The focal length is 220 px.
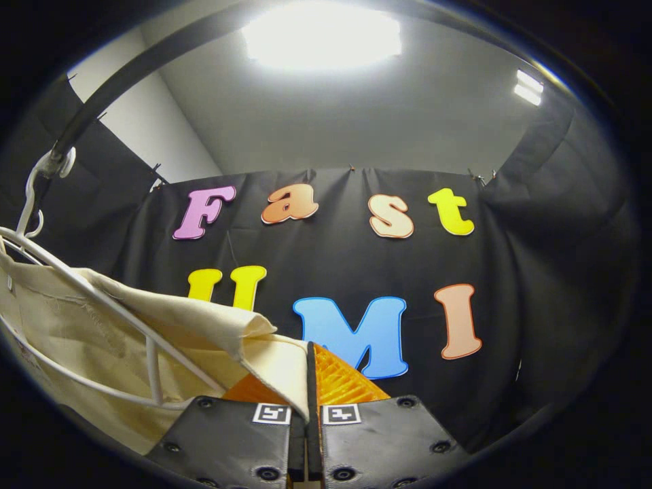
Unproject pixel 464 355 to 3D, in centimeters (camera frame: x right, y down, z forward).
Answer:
(48.4, 41.8, 53.9)

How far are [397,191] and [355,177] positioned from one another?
0.21 m

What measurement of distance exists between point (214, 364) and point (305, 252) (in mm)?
619

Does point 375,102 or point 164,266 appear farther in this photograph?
point 375,102

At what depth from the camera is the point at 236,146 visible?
2.09 meters

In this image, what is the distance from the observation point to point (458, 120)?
156.6 centimetres

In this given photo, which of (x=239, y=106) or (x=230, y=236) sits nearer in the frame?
(x=230, y=236)

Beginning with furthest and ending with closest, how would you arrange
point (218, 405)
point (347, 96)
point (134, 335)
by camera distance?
point (347, 96) → point (134, 335) → point (218, 405)

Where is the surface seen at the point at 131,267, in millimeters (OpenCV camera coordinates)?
(-847, 108, 665)

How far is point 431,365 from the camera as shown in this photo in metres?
0.54

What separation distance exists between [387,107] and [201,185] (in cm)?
180.5

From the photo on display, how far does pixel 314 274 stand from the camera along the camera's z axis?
0.70 meters

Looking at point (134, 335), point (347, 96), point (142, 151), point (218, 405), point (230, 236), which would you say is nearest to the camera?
point (218, 405)

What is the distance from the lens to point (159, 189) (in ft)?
3.17

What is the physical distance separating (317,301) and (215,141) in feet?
7.82

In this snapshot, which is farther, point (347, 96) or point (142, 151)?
point (347, 96)

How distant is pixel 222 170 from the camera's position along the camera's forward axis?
244.5 centimetres

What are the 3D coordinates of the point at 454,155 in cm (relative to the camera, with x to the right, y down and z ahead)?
(151.6, -116.1, 201.2)

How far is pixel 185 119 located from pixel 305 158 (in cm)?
148.6

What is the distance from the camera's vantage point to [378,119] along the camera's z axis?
5.824ft

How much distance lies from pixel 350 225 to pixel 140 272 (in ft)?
3.05

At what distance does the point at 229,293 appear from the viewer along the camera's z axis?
0.65 m

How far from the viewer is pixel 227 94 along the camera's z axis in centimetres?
144.8
